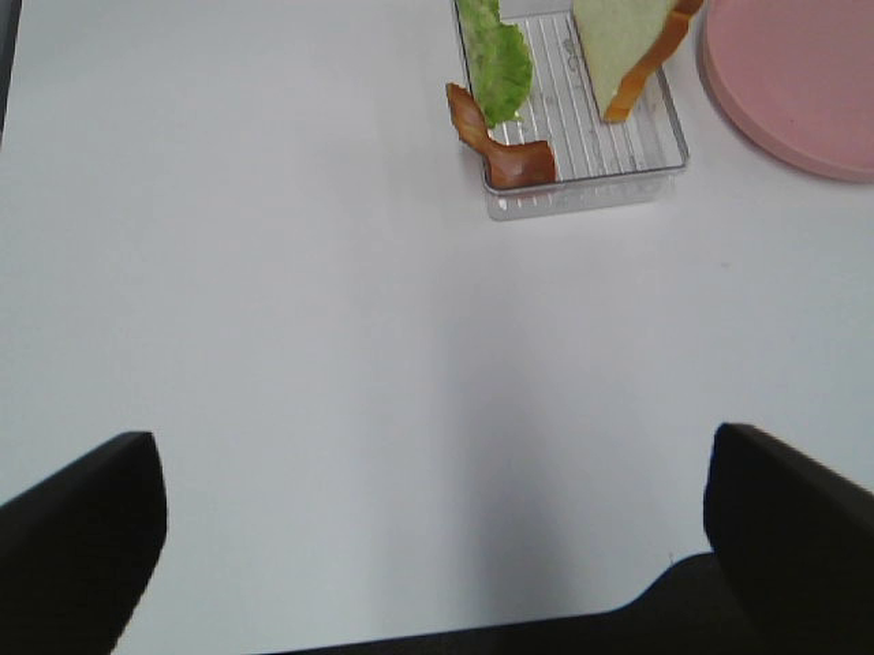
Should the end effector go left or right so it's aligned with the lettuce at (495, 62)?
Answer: Right
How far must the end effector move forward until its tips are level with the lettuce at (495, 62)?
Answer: Roughly 41.7 cm
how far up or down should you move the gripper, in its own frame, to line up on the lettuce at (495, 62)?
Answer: Up 5.8 cm
